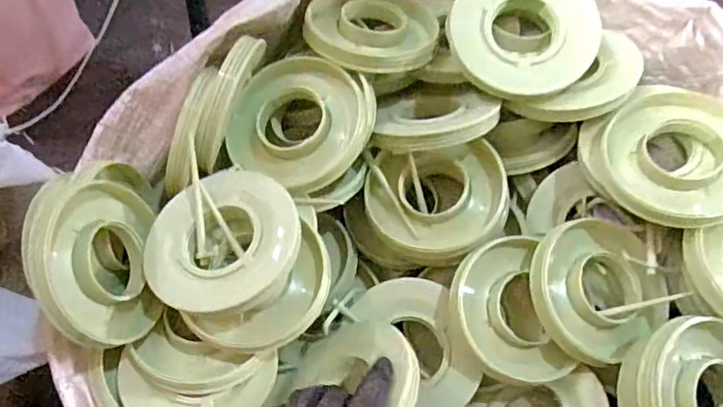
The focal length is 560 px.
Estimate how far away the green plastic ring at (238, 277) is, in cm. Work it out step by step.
Endpoints: (146, 240), (301, 240)
Physical span: about 12.6 cm
Span in pixels = 301 - 146 = 155 px
Distance = focal length * physical span / span in pixels = 560 * 12.6 / 155 = 45.5 cm
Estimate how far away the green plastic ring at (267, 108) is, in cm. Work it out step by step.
Endpoints: (333, 63), (275, 180)
Physical span: about 11.9 cm
Span in pixels = sqrt((333 - 275)^2 + (180 - 63)^2) = 131 px
Distance = focal length * physical span / span in pixels = 560 * 11.9 / 131 = 50.9 cm
